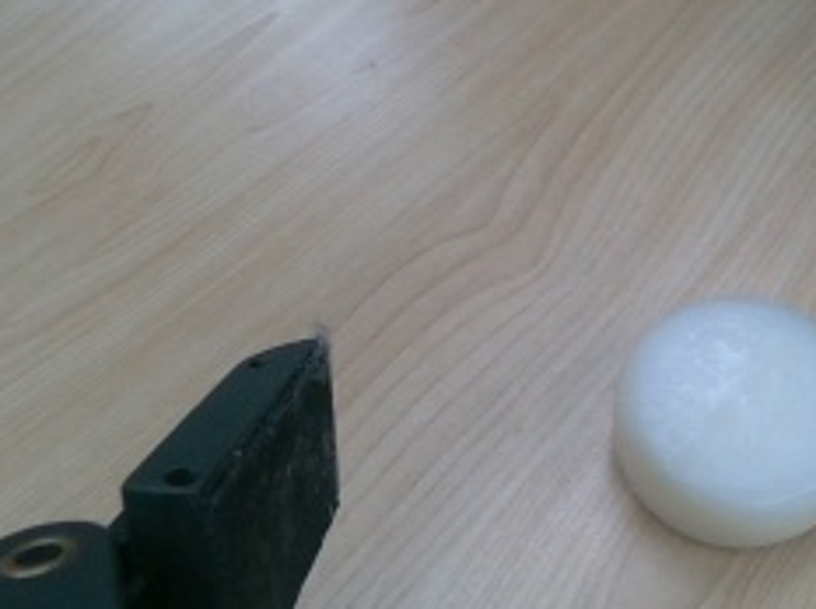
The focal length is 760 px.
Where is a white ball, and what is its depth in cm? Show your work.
Position in the image: (733, 393)
Opposite edges: (717, 544), (741, 304)
Size in pixels = √((741 - 717)² + (544 - 304)²) = 241 px
Physical size ≈ 6.4 cm
Depth = focal length · physical size / size in pixels = 760 · 6.4 / 241 = 20.2 cm
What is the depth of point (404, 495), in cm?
22.5
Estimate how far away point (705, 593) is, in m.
0.204
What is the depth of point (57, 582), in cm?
6.2
